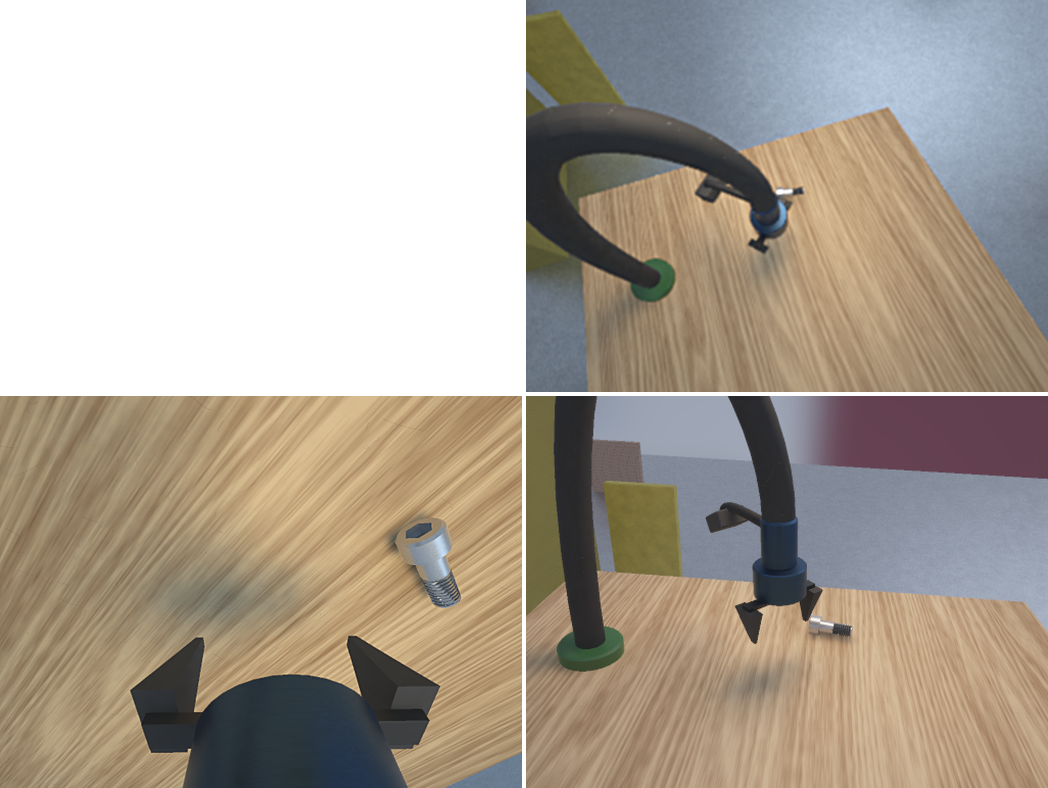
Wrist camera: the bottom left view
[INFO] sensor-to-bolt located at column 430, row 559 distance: 171 millimetres
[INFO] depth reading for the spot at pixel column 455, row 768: 369 millimetres
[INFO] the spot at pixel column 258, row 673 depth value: 256 millimetres
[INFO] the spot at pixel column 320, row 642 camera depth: 240 millimetres
